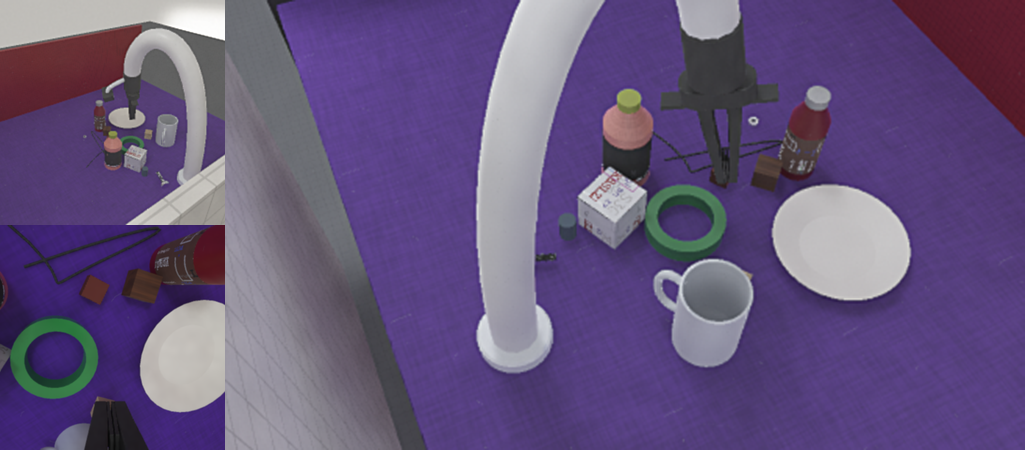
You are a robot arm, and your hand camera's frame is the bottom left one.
larger camera distance the block @ (94, 289) or pixel (201, 418) ... pixel (201, 418)
depth to the bottle @ (204, 257) (millimeters) ... 170
more remote of the plate @ (193, 355) and pixel (125, 289) ... plate @ (193, 355)
depth order pixel (194, 428) vs pixel (73, 258) - farther ... pixel (194, 428)
